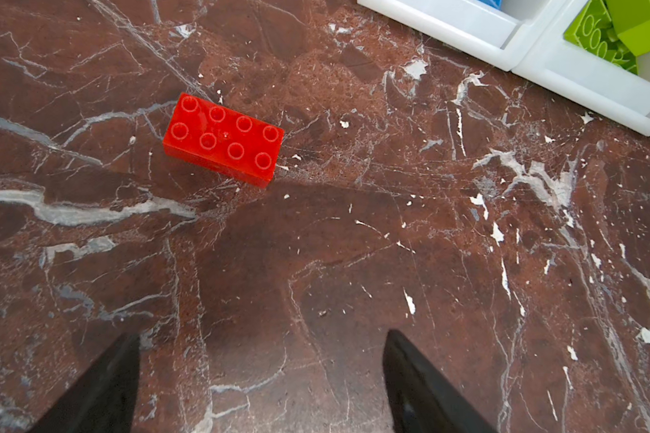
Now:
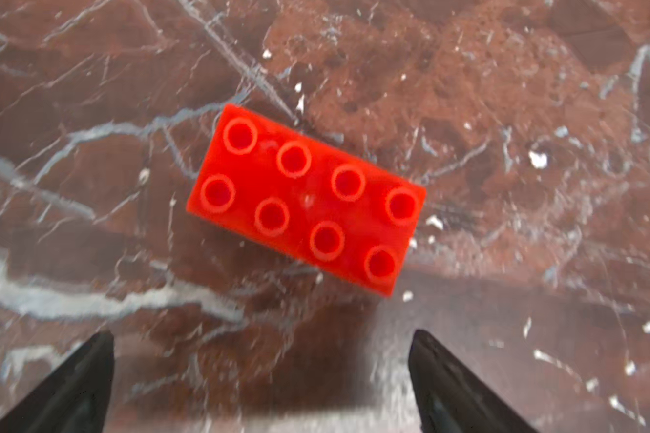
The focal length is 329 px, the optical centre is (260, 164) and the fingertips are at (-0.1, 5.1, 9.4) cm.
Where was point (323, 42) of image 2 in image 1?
[230, 69]
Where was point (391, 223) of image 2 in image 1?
[267, 141]
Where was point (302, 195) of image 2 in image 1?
[222, 131]
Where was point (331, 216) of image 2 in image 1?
[237, 140]
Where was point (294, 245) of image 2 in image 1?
[220, 154]
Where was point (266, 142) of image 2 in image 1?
[202, 107]
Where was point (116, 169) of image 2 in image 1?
[116, 137]
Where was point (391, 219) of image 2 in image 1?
[266, 139]
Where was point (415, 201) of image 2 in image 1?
[276, 131]
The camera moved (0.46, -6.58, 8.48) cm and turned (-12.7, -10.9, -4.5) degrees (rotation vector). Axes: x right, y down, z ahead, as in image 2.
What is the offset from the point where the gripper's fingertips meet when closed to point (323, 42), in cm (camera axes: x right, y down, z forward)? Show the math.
Match in image 1: (230, 69)
Lens distortion: small, but non-square pixels can throw off triangulation
Depth ≈ 11.6 cm
Right of the camera ≈ 2.2 cm
Down from the camera ≈ -4.0 cm
Offset = (right, down, depth) - fingertips = (2.2, -4.0, 11.6) - (-0.1, 5.1, 9.4) = (2.3, -9.1, 2.2) cm
Between the fingers? no
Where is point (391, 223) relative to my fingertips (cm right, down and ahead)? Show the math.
Match in image 1: (267, 141)
Lens distortion: small
Corrected for the turn = (267, 141) rotated by (12.7, 10.9, 4.5) degrees = (337, 67)
Parallax in y = 67 - 223 = -156 px
Pixels from centre = 67 - 164 = -97 px
Depth = (focal length * move down - pixels from centre * move ahead) / parallax = (329 * (-6.58) - (-97) * 8.48) / (-156) = (-2164.82 - (-822.56)) / (-156) = -1342.26 / (-156) = 8.6 cm
Right of the camera = (x - centre x) * depth / focal length = (391 - 260) * 8.6 / 329 = 3.4 cm
Down from the camera = (y - centre y) * depth / focal length = (223 - 164) * 8.6 / 329 = 1.5 cm
Offset = (right, down, depth) - fingertips = (3.4, 1.5, 8.6) - (-0.1, 5.1, 9.4) = (3.5, -3.6, -0.8) cm
Between the fingers? no
